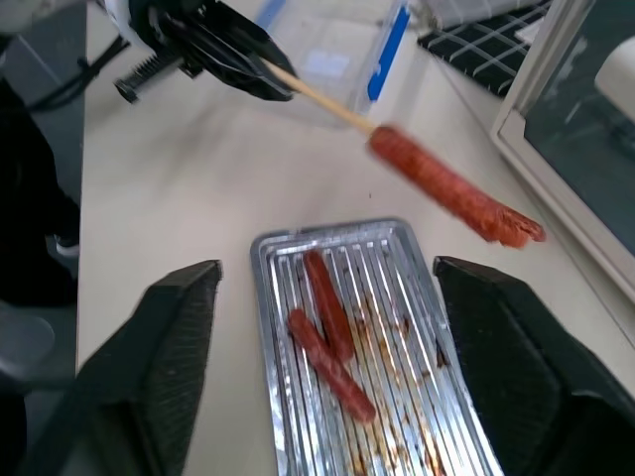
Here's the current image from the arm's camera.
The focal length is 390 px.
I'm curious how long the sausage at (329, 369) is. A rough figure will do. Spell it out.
four inches
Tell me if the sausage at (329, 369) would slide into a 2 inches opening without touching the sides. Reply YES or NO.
YES
